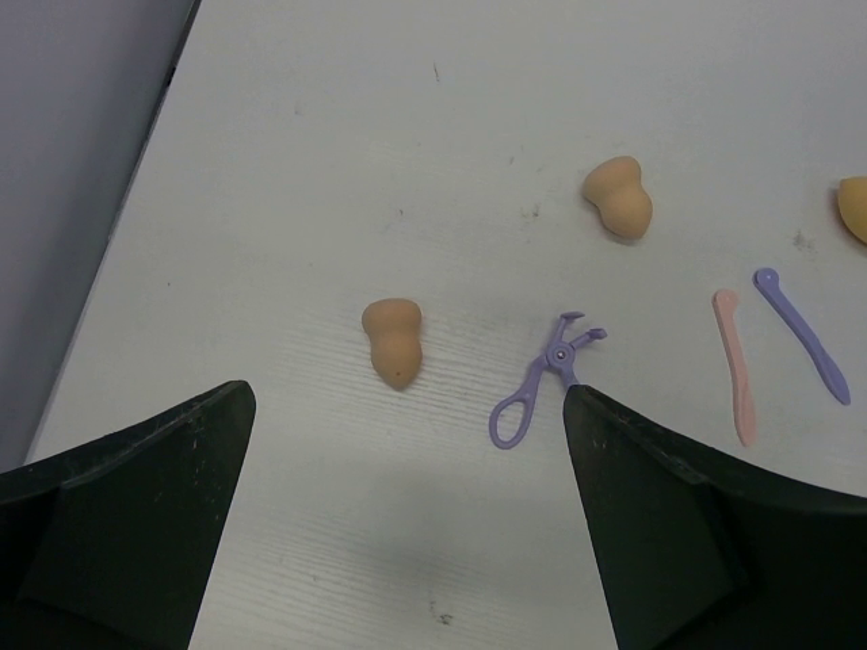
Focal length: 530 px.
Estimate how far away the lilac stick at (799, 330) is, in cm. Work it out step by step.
Real size ≈ 10.5 cm
Opposite edges: (760, 270), (847, 404)
Size in pixels = sqrt((847 - 760)^2 + (404 - 270)^2) = 160 px
Distance from the camera = focal length * real size / size in pixels = 530 * 10.5 / 160 = 34.8 cm
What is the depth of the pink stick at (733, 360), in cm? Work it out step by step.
Real size ≈ 10.5 cm
Opposite edges: (723, 291), (747, 446)
Size in pixels = sqrt((747 - 723)^2 + (446 - 291)^2) = 157 px
Distance from the camera = focal length * real size / size in pixels = 530 * 10.5 / 157 = 35.4 cm
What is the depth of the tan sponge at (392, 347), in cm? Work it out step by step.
Real size ≈ 5.6 cm
Opposite edges: (392, 298), (392, 386)
Size in pixels = 386 - 298 = 88 px
Distance from the camera = focal length * real size / size in pixels = 530 * 5.6 / 88 = 33.7 cm
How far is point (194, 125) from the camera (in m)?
0.389
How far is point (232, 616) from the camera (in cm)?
32.3
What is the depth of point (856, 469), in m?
0.342
